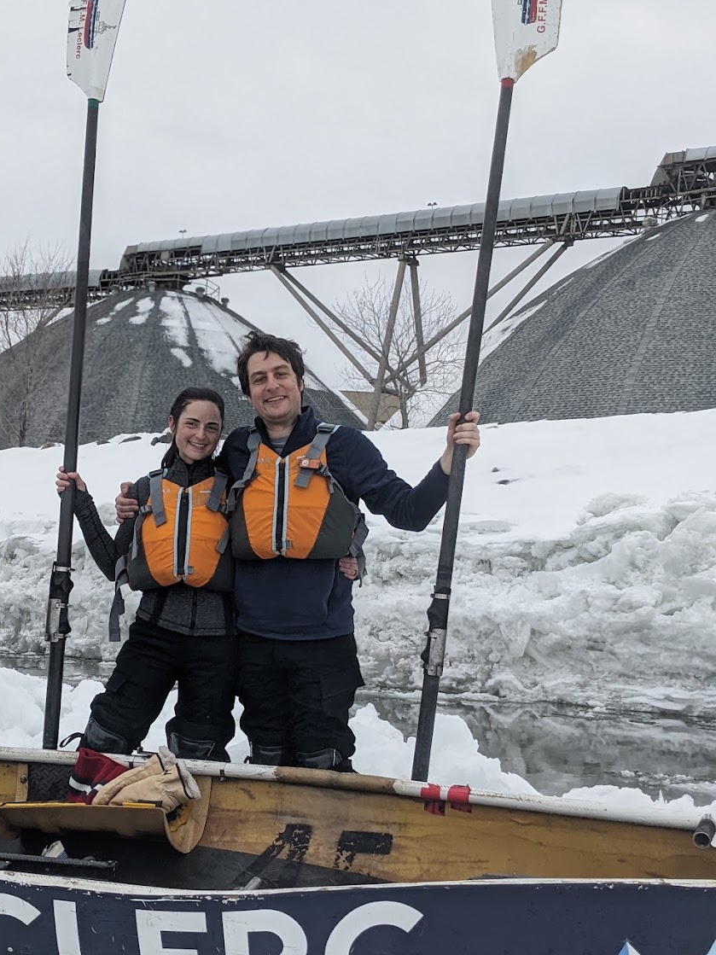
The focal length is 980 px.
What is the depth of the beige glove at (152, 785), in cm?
328.9
